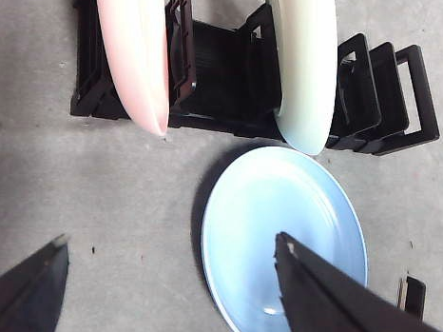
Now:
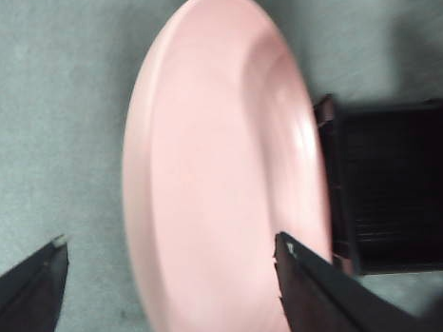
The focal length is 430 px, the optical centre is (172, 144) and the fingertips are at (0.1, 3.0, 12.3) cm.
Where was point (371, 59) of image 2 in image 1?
[198, 0]
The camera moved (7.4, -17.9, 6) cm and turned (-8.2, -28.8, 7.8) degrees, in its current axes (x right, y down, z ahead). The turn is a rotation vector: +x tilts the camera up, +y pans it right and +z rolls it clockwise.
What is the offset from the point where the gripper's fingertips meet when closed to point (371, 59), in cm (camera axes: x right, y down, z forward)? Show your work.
Same point in image 1: (198, 0)
Lens distortion: small
With the camera's turn undone = (198, 0) rotated by (8.2, 28.8, -7.8) degrees = (422, -126)
Parallax in y = -126 - 59 = -185 px
Pixels from centre = -126 - 144 = -270 px
Depth = (focal length · move down - pixels from centre · move ahead) / parallax = (430 · (-17.9) - (-270) · 6) / (-185) = (-7697 - (-1620)) / (-185) = -6077 / (-185) = 32.8 cm
Right of the camera ≈ 15.0 cm
Down from the camera ≈ -6.4 cm
Offset = (right, down, depth) - fingertips = (15.0, -6.4, 32.8) - (0.1, 3.0, 12.3) = (14.9, -9.4, 20.5) cm
Would closing now pinch that exact spot? no
